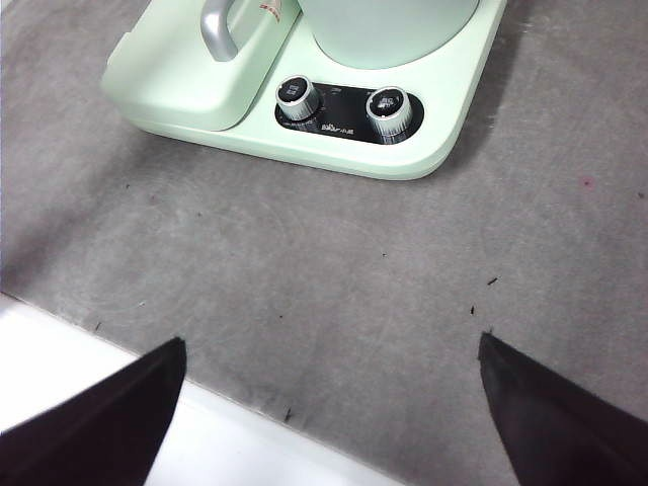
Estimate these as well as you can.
<question>What is the lateral distance, with direction, from the gripper tips to the chrome handle, in cm? A rough figure will do. Spell it out.</question>
<answer>ten centimetres left</answer>
<question>Identify whether the end effector should move up or down in the wrist image to point at the chrome handle.</question>
<answer>up</answer>
<question>how much further forward from fingertips to the chrome handle
Report lengths in cm. A rough figure will do. Spell it out.</question>
<answer>thirty-two centimetres</answer>
